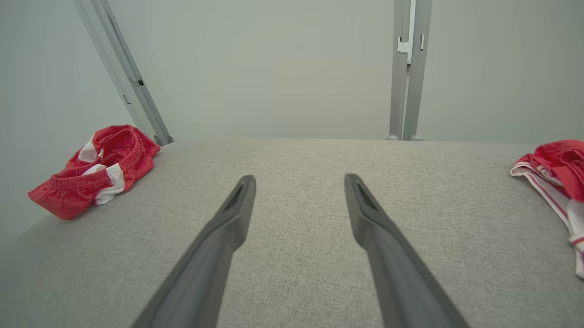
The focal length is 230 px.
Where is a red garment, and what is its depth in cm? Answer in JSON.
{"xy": [70, 195], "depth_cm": 32.8}
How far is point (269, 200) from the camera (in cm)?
29.2
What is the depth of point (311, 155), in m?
0.384
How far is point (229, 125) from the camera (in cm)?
88.5
